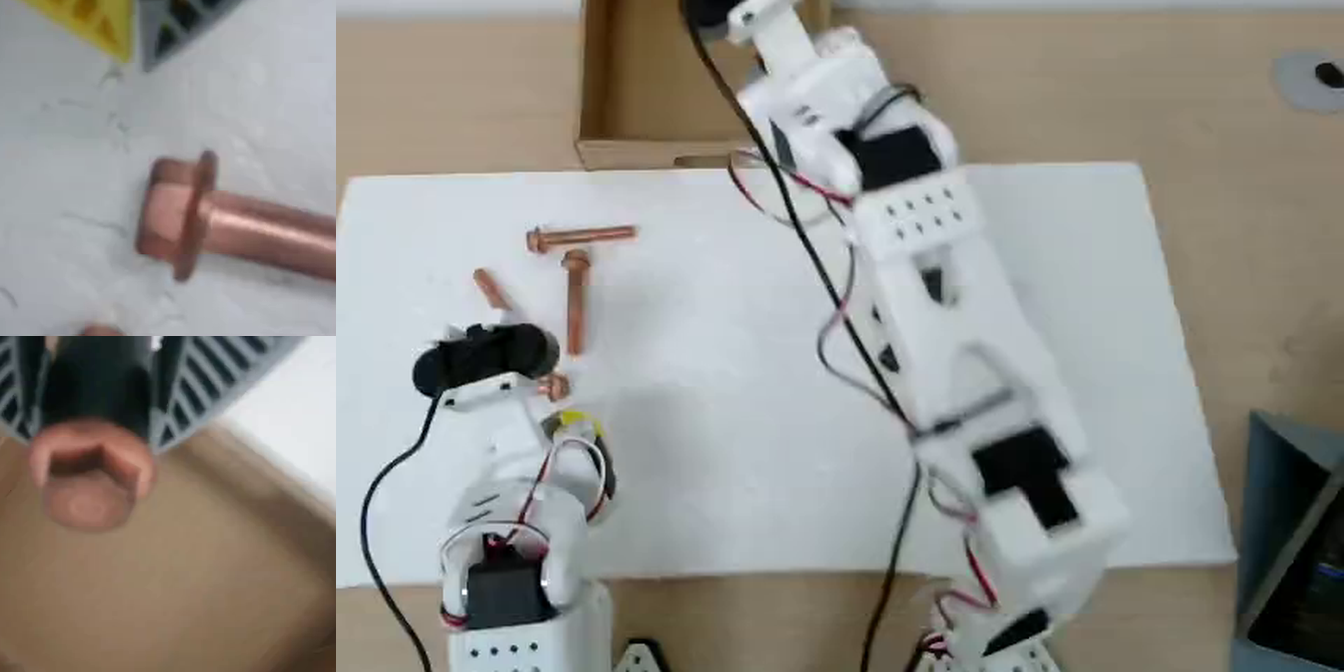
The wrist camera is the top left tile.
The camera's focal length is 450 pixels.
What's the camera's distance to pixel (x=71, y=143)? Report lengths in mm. 161 mm.
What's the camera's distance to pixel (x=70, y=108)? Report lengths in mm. Maybe 162 mm.
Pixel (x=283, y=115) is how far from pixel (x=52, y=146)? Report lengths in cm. About 8.3 cm apart.
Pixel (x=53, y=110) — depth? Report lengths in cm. 16.1 cm or so.
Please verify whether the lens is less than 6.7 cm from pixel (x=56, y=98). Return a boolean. False
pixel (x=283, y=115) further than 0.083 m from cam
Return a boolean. True
